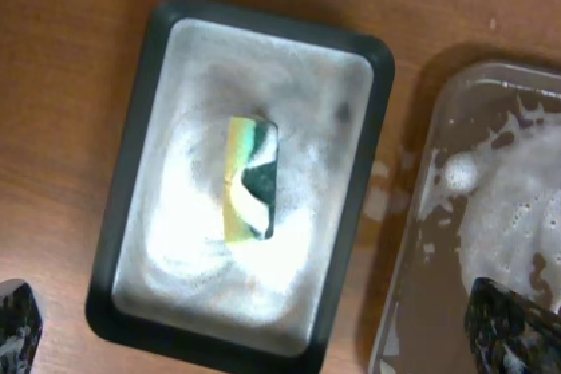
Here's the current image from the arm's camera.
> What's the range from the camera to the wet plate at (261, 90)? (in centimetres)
Roughly 35.8 cm
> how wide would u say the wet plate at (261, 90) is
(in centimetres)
Roughly 19.4 cm
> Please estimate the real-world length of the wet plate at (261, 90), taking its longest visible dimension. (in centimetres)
Roughly 27.9 cm
